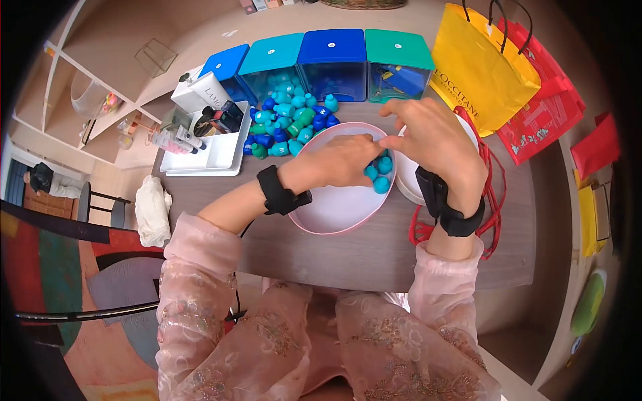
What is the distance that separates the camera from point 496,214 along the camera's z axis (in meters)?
0.279

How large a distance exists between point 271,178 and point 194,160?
0.340 meters

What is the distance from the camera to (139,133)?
1281mm

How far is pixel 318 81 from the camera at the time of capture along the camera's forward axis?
0.407 meters

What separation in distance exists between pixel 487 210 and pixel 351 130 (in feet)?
1.010

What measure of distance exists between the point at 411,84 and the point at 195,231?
42.4 centimetres

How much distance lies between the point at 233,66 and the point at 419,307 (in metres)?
0.550

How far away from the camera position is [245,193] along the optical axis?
228 millimetres

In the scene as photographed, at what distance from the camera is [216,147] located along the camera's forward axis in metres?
0.426

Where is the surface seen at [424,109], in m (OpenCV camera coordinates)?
(0.104, -0.093, 0.154)

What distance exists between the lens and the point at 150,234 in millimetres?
390

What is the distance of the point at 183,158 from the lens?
0.450 m

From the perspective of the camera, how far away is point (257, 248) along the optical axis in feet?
1.271

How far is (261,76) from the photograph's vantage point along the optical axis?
42.4 cm

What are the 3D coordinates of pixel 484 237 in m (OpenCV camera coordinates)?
(0.333, 0.055, 0.293)

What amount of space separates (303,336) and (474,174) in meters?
0.297

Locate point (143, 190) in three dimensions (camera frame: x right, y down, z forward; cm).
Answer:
(-45.1, -4.9, 41.1)
